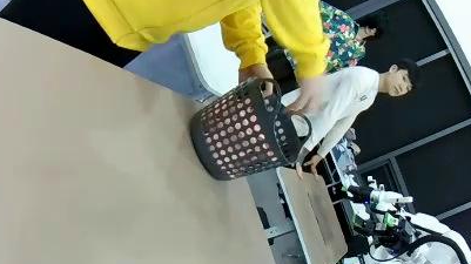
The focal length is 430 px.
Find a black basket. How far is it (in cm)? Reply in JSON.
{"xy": [242, 135], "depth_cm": 95.3}
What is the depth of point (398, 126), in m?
4.46
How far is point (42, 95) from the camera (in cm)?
60.6
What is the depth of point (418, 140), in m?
4.36
